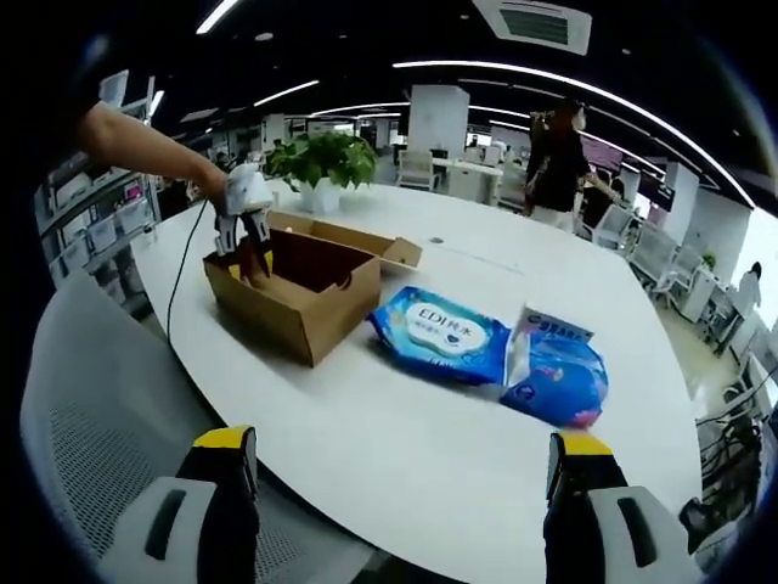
Prompt: quick one: x, y, z of the potted plant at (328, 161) from the camera in centimeters? axes x forward, y right, z down.
Response: (68.7, -22.4, -47.6)

Prompt: Express the location of the blue wet-wipe pack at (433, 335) relative to the camera as a 3D vector in centimeters, with the axes being x forward, y right, z down.
Response: (31.9, 4.1, 2.8)

